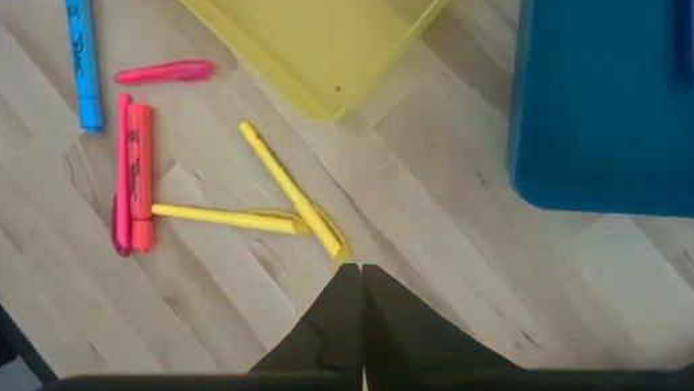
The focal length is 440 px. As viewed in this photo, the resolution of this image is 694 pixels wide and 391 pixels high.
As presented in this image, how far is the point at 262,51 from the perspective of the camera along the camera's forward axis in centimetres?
33.4

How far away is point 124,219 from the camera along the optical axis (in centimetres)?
35.3

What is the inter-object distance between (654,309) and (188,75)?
38.2 centimetres

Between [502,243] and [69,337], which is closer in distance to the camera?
[502,243]

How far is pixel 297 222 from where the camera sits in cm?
33.6

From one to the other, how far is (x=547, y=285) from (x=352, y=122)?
184 millimetres

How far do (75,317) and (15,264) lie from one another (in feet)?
0.262

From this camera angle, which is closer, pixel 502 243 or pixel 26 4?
pixel 502 243

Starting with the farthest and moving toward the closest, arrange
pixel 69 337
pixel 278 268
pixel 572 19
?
pixel 69 337 → pixel 278 268 → pixel 572 19

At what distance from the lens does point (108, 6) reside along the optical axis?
35.0 centimetres

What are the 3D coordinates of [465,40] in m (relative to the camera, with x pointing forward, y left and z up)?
(0.313, -0.082, 0.108)

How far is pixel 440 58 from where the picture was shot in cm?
31.6

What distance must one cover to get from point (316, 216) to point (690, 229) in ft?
0.838

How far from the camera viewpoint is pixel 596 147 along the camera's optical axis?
30.6cm

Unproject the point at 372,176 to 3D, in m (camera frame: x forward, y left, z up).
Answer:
(0.331, -0.019, 0.014)

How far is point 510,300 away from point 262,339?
0.653 ft

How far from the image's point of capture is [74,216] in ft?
1.228

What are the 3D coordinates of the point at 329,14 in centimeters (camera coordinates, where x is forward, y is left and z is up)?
(32.4, 1.3, 13.4)

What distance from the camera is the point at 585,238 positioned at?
313 mm

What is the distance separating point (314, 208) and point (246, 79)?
11.4cm

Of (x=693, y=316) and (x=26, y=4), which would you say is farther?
(x=26, y=4)

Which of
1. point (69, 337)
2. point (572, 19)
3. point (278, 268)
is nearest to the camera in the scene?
point (572, 19)

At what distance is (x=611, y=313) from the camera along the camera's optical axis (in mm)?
314
